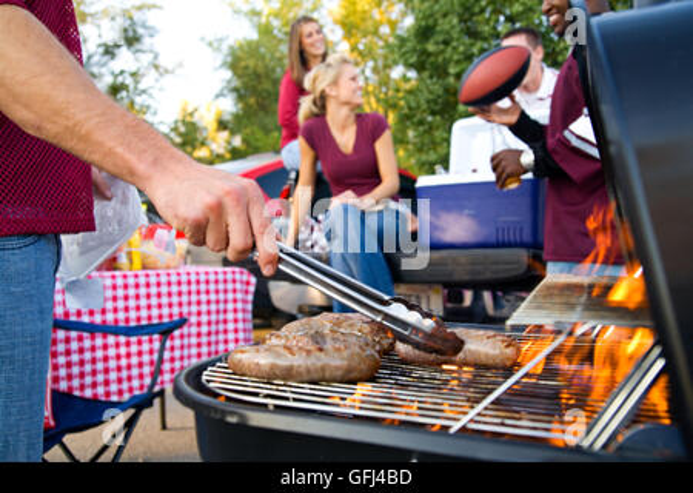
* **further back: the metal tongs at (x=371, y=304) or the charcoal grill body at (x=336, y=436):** The metal tongs
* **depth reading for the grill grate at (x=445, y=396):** 89 centimeters
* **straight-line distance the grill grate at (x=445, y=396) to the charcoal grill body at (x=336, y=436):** 17 centimeters
